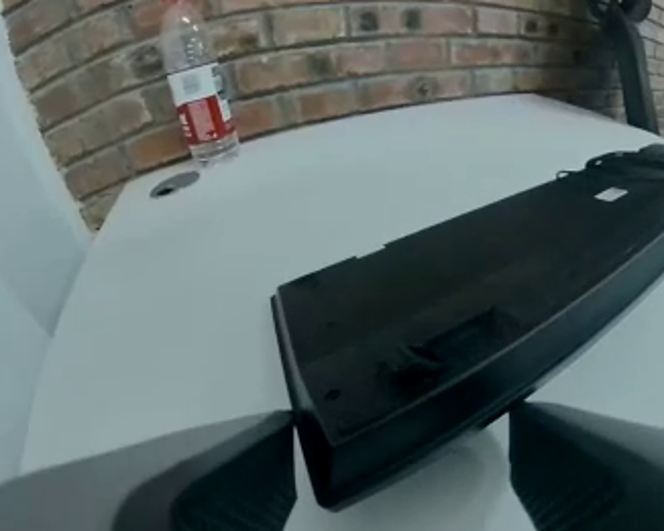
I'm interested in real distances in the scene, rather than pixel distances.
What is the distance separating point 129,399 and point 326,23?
1.634 ft

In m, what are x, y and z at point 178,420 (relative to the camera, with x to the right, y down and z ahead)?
(-0.078, 0.075, 0.140)

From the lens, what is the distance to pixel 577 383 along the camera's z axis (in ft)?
0.354

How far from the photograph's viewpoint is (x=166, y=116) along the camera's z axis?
0.406m

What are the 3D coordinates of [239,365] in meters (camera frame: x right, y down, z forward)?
(-0.049, 0.052, 0.158)

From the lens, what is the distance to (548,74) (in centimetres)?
52.1

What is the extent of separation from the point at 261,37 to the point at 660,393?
0.547 metres

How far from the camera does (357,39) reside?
1.356 ft

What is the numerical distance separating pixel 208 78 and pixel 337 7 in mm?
223

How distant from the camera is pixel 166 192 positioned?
1.198 feet

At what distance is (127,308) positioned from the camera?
0.212 m

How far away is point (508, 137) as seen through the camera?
0.335 meters

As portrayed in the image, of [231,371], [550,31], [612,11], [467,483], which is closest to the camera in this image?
[467,483]

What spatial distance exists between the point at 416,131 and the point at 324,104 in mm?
166

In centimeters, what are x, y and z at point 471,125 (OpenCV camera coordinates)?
(19.2, -20.3, 38.4)

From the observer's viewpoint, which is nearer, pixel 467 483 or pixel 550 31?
pixel 467 483

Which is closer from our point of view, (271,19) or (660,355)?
(660,355)

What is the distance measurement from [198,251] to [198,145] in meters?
0.195

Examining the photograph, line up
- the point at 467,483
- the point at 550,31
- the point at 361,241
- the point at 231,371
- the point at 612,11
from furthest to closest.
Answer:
the point at 550,31
the point at 612,11
the point at 361,241
the point at 231,371
the point at 467,483

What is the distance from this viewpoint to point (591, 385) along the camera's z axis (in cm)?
10.5

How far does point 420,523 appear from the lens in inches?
3.48

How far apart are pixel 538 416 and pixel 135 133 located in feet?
1.745

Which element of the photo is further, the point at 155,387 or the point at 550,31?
the point at 550,31
